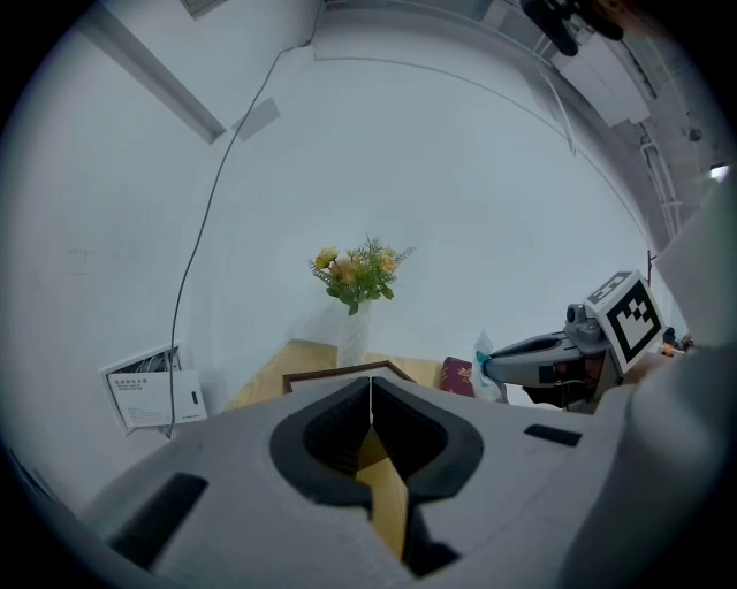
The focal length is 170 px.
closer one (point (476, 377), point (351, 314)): Point (476, 377)
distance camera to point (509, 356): 16.2 cm
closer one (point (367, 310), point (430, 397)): Point (430, 397)
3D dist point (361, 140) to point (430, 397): 71.9 cm
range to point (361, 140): 48.8 cm
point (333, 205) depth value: 50.9 cm
